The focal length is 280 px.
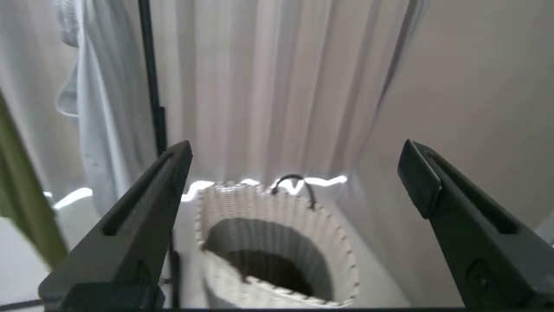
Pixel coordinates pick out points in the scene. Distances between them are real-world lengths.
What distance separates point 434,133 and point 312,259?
0.666 meters

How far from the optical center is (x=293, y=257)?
987 mm

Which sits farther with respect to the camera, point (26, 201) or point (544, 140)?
point (544, 140)

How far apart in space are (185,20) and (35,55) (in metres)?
0.594

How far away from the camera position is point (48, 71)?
1.101 meters

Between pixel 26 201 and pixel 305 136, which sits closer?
pixel 26 201

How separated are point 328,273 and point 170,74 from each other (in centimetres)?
100.9

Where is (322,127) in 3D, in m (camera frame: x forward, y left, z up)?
(1.600, -0.265, 0.158)

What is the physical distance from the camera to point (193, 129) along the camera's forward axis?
1376 millimetres

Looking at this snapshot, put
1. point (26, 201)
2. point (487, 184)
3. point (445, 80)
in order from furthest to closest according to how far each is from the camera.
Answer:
point (445, 80)
point (487, 184)
point (26, 201)

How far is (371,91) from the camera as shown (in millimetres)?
1579

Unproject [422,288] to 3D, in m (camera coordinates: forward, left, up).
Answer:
(1.038, -0.553, -0.501)

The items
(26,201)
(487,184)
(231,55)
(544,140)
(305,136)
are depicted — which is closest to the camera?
(26,201)

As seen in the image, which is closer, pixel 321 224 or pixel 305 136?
pixel 321 224

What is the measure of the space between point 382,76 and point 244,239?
1.158m

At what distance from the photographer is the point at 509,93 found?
82.3 centimetres

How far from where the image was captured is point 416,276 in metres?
1.071

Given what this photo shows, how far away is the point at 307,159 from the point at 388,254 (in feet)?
2.281

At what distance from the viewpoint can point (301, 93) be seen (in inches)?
56.44

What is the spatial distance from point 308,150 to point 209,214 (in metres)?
0.884

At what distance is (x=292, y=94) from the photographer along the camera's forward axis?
1.417 m

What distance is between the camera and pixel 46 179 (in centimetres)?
129.3

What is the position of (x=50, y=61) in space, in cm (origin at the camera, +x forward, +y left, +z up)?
(108.8, 89.8, 37.1)
